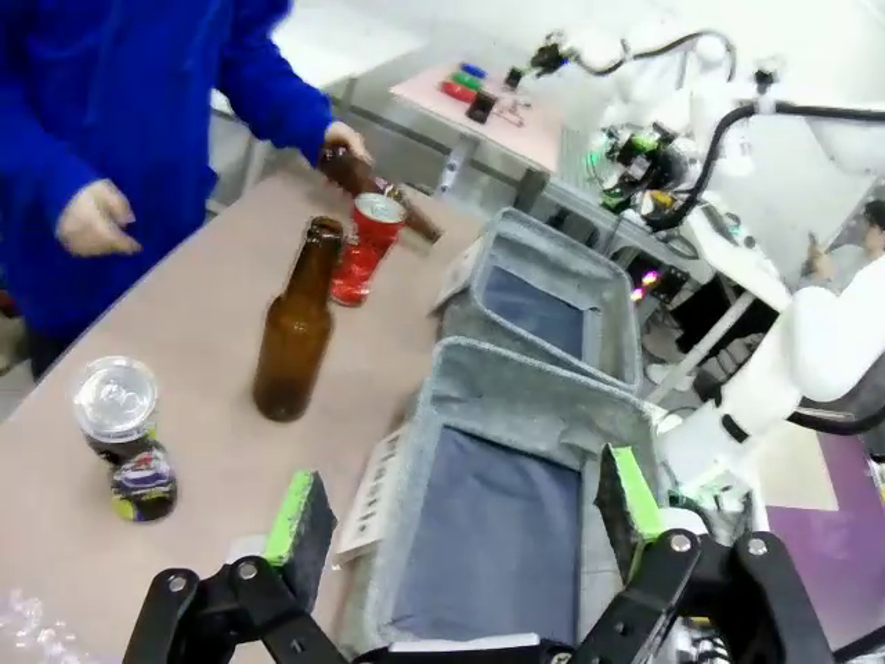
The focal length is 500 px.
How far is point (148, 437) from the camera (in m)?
0.26
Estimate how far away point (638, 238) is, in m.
1.64
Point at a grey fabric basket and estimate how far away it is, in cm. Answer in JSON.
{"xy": [520, 248], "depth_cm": 73.9}
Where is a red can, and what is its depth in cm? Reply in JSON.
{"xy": [379, 217], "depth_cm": 49.1}
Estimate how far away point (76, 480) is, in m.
0.30
